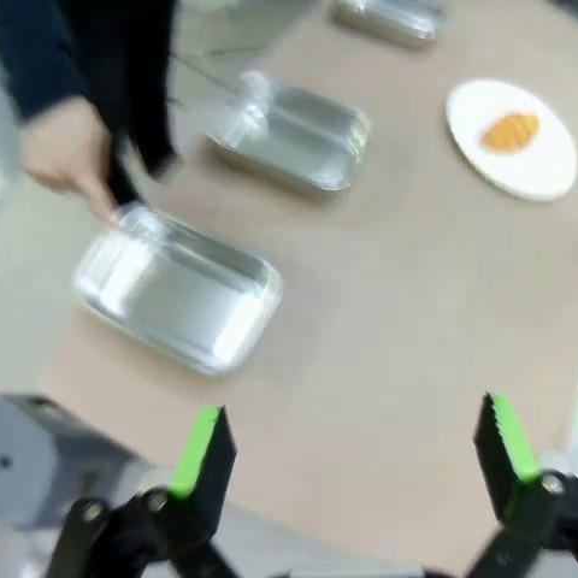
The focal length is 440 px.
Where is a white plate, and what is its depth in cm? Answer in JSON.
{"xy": [536, 174], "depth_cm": 57.5}
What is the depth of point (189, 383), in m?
0.432
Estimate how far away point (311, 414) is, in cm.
43.9
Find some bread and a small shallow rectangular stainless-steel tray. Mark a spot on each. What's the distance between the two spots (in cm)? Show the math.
Bread: pixel (512, 131), depth: about 56.1 cm
Small shallow rectangular stainless-steel tray: pixel (196, 298), depth: about 46.3 cm
Offset in the image plane: about 47.5 cm
Depth offset = 56.1 - 46.3 = 9.8 cm
Total distance = sqrt(offset in the image plane^2 + depth offset^2) = sqrt(47.5^2 + 9.8^2) = 48.5 cm
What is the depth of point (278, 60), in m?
0.610
